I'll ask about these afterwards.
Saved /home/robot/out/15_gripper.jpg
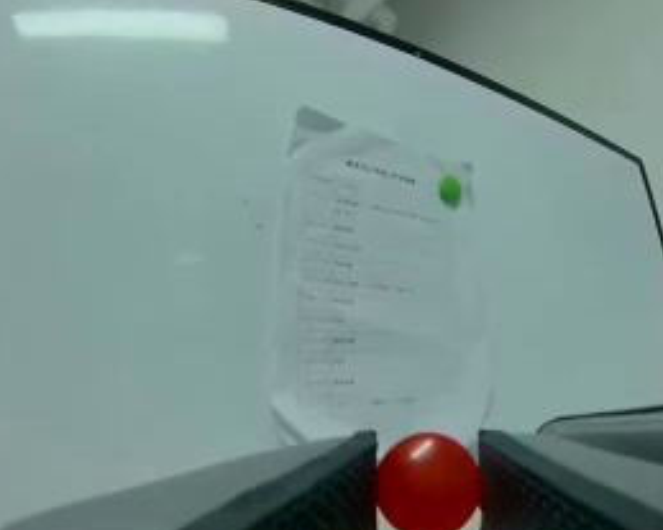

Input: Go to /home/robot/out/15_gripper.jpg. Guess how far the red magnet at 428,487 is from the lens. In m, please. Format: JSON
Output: {"estimate_m": 0.106}
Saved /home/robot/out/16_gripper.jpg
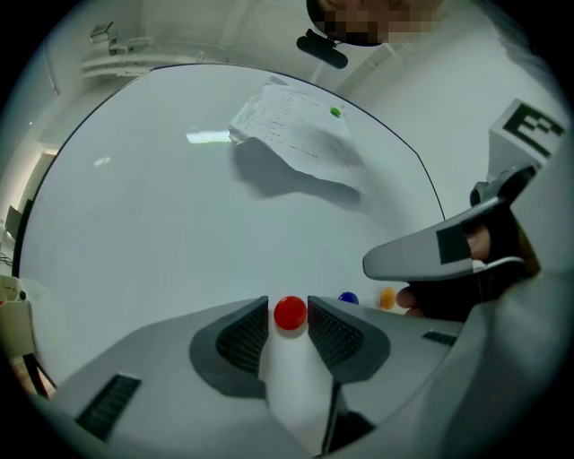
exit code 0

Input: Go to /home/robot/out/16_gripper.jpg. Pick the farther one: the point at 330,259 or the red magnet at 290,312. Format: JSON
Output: {"estimate": "point at 330,259"}
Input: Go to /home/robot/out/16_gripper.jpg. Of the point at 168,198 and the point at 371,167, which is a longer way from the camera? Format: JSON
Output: {"estimate": "point at 371,167"}
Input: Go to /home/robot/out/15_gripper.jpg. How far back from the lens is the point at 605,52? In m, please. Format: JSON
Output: {"estimate_m": 0.859}
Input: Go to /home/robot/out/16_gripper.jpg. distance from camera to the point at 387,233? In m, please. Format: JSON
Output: {"estimate_m": 0.189}
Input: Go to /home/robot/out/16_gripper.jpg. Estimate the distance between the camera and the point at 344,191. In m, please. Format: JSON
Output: {"estimate_m": 0.184}
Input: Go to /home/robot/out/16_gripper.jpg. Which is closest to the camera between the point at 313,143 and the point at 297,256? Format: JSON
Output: {"estimate": "point at 297,256"}
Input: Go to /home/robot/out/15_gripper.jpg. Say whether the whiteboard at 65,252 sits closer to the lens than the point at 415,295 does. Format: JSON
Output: {"estimate": true}
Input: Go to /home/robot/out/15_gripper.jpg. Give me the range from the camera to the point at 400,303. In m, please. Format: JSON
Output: {"estimate_m": 0.337}
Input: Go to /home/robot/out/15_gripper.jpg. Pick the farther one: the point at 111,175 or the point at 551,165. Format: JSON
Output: {"estimate": "point at 551,165"}
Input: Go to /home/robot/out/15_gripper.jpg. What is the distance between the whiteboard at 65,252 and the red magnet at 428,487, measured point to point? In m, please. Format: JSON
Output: {"estimate_m": 0.276}
